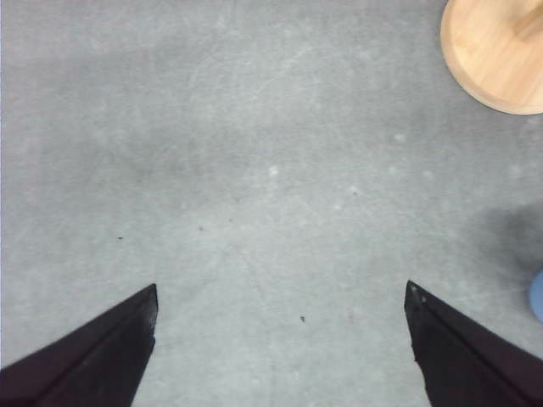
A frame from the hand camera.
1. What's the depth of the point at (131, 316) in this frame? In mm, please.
105
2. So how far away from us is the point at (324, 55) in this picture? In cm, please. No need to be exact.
38
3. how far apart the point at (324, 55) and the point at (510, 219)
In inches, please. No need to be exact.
9
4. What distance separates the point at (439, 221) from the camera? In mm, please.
363
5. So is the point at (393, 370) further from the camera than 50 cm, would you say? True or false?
false
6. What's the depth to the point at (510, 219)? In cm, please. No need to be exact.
36
